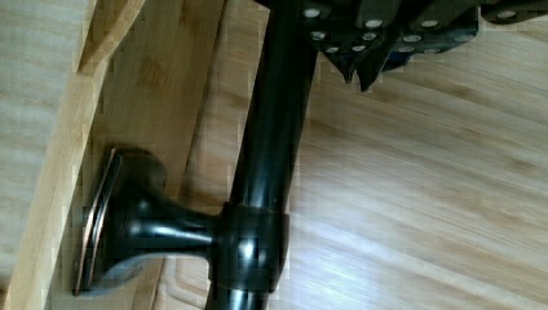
Give me the range from the camera to the spot at (460, 123). Report lengths in cm. Reply in plain English.
=> 21.3 cm.
camera to the spot at (166, 287) distance pls
Report lengths in cm. Reply in plain English.
=> Looks like 21.8 cm.
Is the spot at (478, 207) more distant from the camera than 50 cm? True or false?
=> false
From the viewpoint of this shot, is the spot at (414, 80) under 52 cm away? True or false?
=> true
What depth does the camera see the spot at (242, 51) at in cm? Reply in plain English.
=> That's 23.0 cm.
